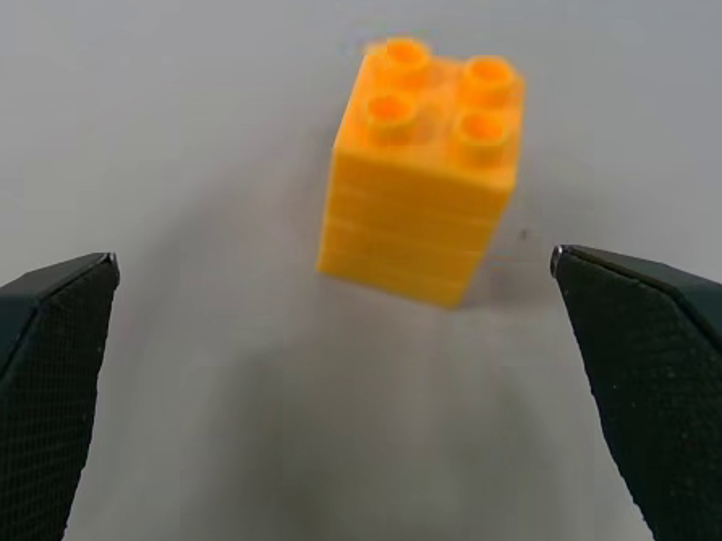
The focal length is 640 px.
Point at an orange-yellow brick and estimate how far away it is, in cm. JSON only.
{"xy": [424, 167], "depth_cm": 11.4}
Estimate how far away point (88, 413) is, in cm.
8.6
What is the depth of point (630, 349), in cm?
8.0
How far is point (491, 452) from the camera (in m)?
0.119
